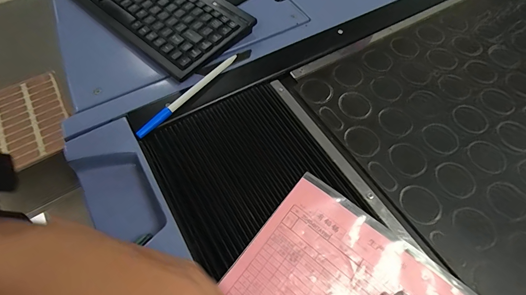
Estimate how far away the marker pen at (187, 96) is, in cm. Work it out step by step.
Edges: (137, 136), (237, 56)
Actual size across the view ≈ 16.3 cm
Apparent size = sqrt((237 - 137)^2 + (136 - 56)^2) = 128 px
Focal length ≈ 310 px
Distance = focal length * actual size / apparent size = 310 * 16.3 / 128 = 39.5 cm
